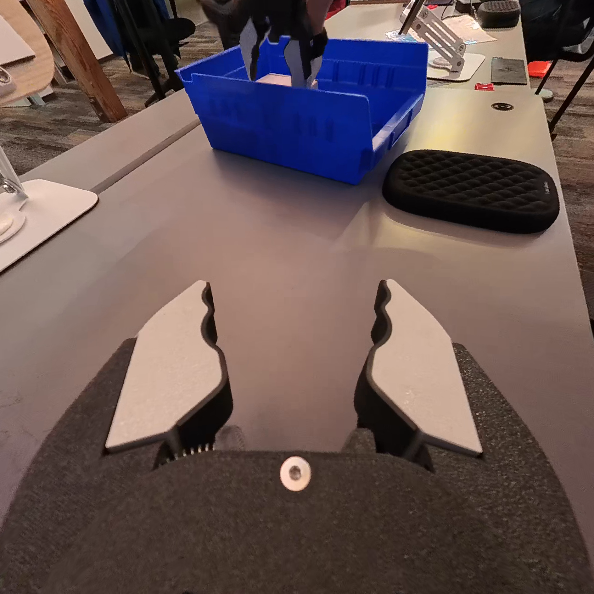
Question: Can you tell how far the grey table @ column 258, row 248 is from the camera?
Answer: Around 28.3 cm

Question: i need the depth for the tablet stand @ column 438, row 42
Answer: Around 61.3 cm

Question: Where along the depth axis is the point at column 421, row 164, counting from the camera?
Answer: Around 32.4 cm

